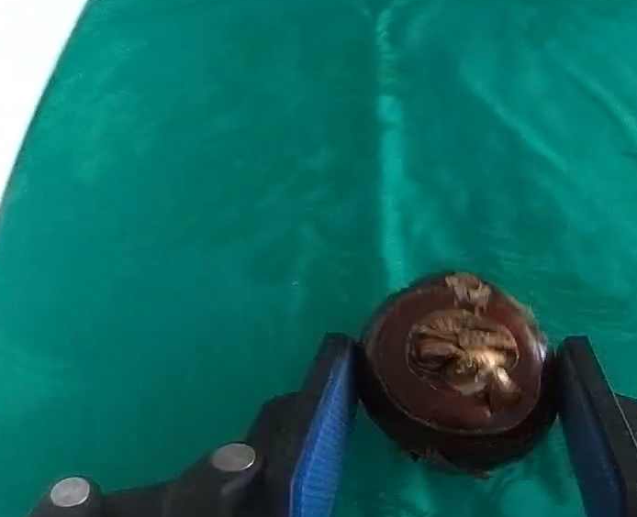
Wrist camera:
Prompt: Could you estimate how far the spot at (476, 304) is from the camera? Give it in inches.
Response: 4 inches

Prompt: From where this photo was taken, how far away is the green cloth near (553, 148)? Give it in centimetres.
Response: 16 centimetres

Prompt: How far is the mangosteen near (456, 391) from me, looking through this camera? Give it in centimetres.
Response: 10 centimetres

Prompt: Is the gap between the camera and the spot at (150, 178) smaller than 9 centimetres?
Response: no

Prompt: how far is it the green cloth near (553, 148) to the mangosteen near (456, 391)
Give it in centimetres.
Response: 9 centimetres

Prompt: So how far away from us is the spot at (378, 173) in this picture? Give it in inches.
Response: 6 inches

